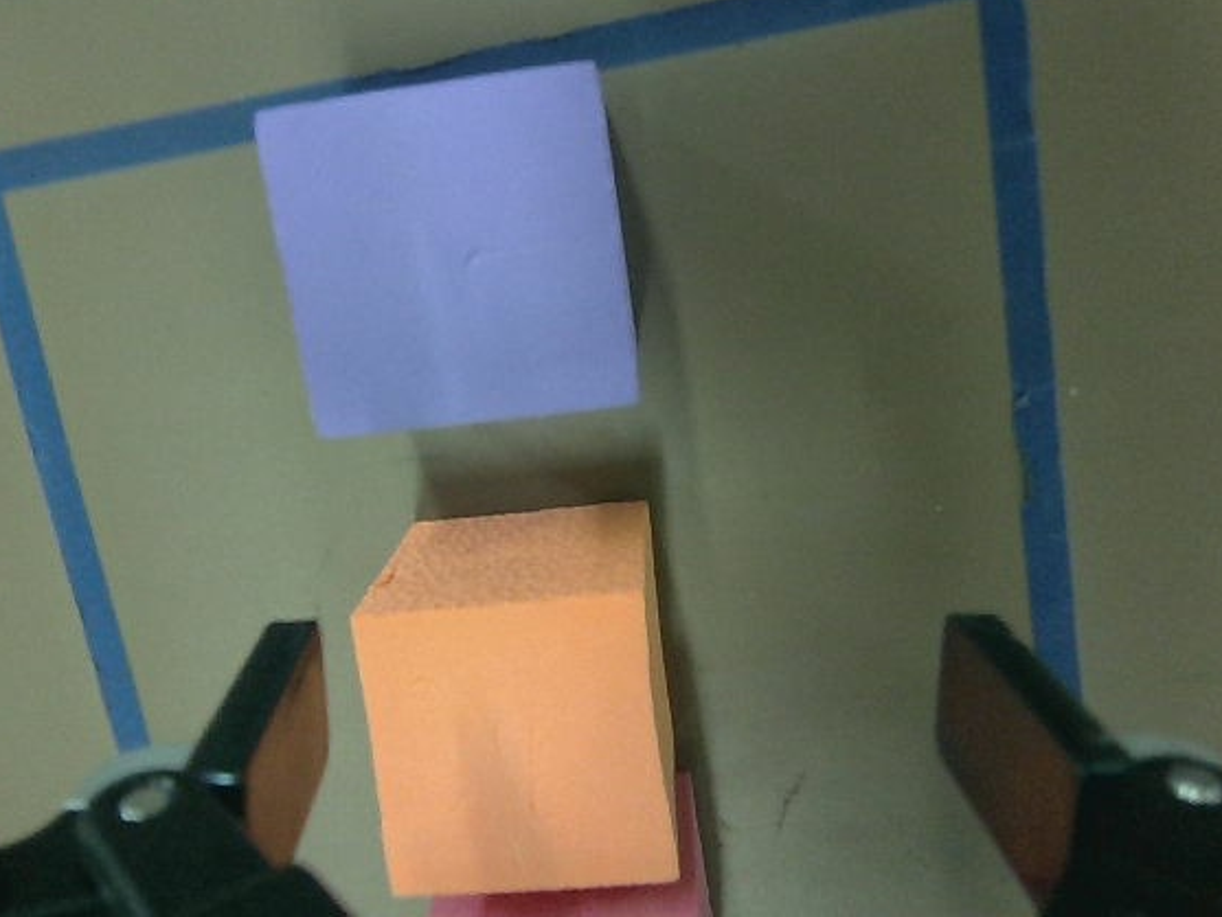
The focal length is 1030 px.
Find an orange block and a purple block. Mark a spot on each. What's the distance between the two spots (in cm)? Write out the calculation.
Orange block: pixel (507, 637), depth ≈ 19.9 cm
Purple block: pixel (444, 213), depth ≈ 17.9 cm
Offset in the image plane ≈ 8.0 cm
Depth offset = 19.9 − 17.9 = 2.0 cm
Distance = √(offset in the image plane² + depth offset²) = √(8.0² + 2.0²) = 8.2 cm
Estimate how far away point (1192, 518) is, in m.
0.239
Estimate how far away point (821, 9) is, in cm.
22.3
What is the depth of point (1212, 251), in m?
0.227
